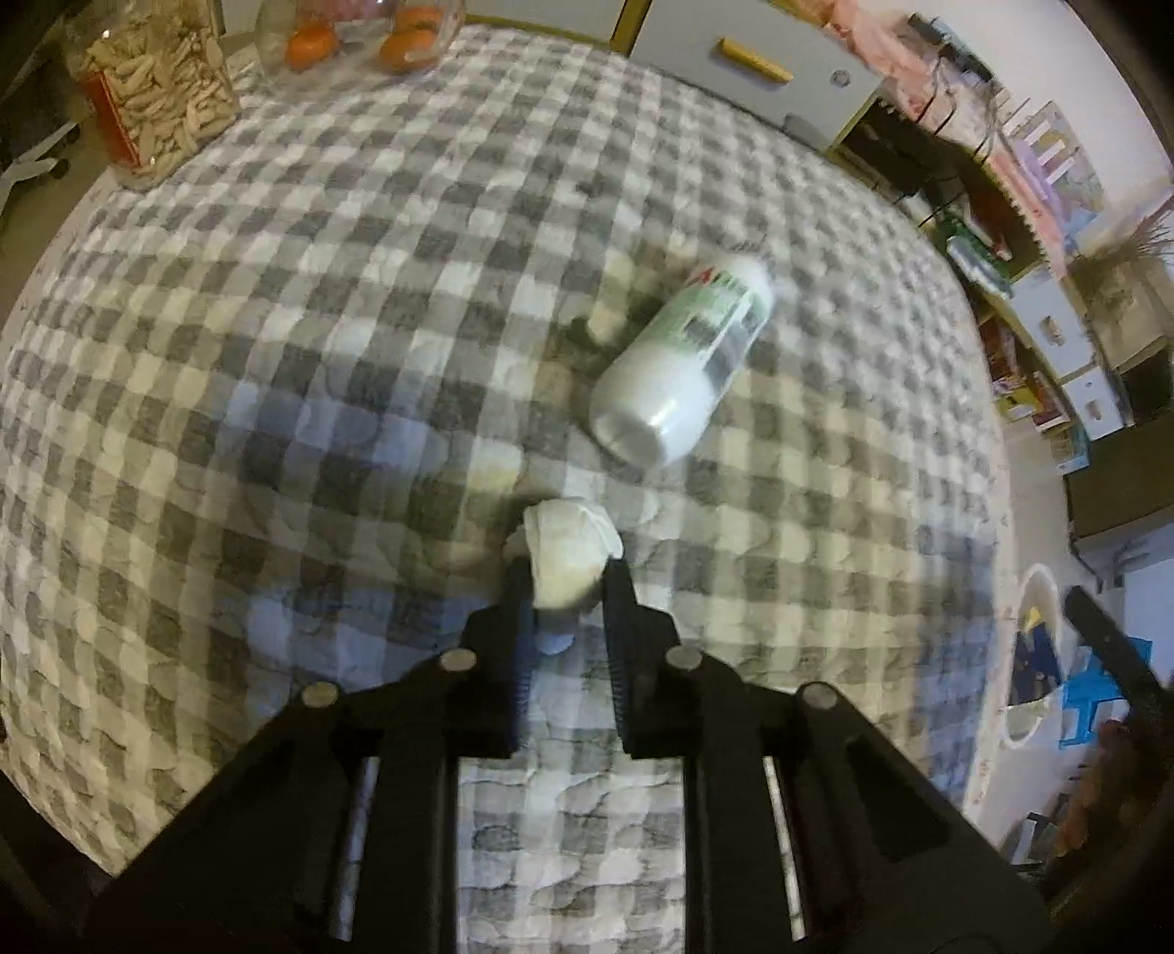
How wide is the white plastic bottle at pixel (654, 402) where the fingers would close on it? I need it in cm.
3.3 centimeters
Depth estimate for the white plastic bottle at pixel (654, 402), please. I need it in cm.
12.7 centimeters
